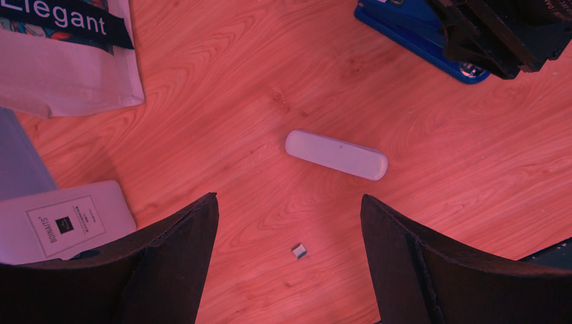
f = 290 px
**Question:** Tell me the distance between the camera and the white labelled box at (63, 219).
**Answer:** Close to 0.29 meters.

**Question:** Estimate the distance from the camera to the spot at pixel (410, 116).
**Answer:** 0.32 meters, roughly.

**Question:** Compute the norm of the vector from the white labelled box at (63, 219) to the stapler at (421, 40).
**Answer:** roughly 0.40 meters

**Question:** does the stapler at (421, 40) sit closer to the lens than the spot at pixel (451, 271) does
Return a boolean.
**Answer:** False

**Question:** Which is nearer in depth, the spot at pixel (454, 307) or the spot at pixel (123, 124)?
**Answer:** The spot at pixel (454, 307).

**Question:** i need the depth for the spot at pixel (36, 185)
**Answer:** Close to 0.41 meters.

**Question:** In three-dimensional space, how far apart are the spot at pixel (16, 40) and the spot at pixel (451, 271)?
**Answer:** It's about 0.35 meters.

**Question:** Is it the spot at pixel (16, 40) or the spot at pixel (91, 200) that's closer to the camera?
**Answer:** Closer: the spot at pixel (16, 40)

